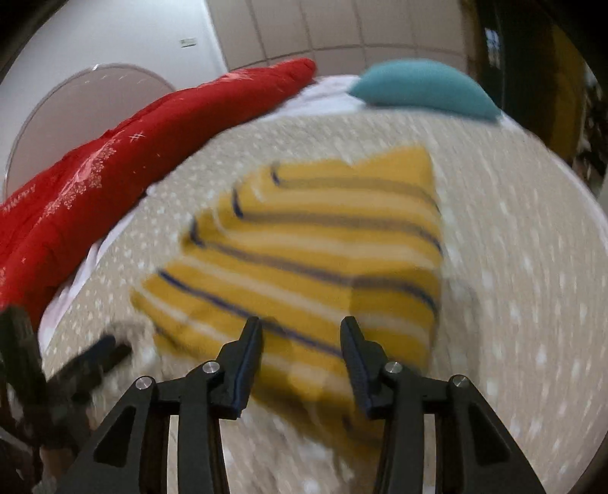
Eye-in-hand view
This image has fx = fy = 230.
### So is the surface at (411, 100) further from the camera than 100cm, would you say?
nope

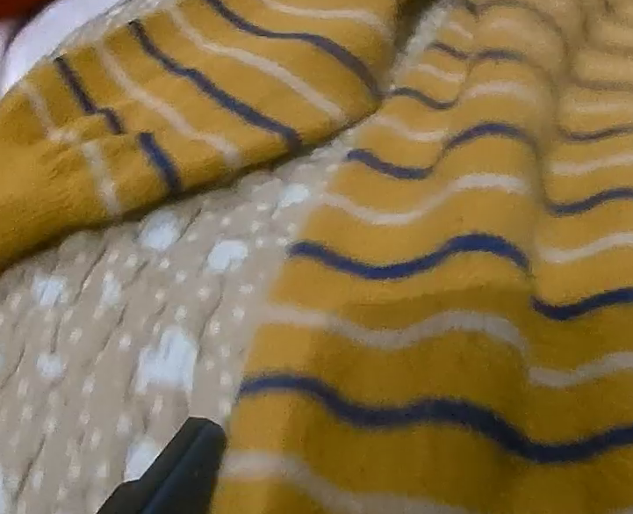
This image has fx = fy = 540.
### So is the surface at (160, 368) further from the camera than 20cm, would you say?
nope

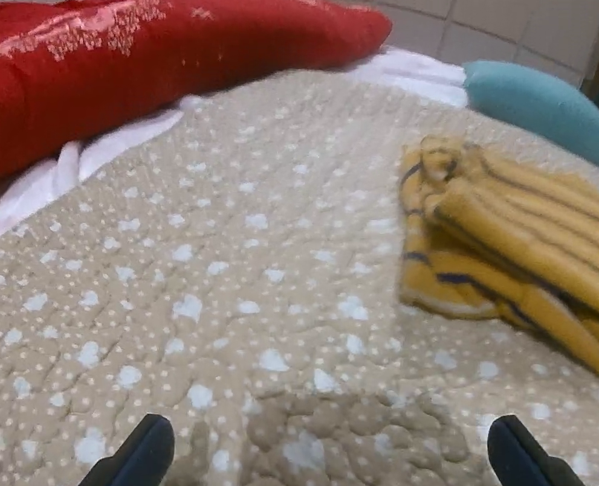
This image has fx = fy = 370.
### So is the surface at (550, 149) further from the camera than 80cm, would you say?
nope

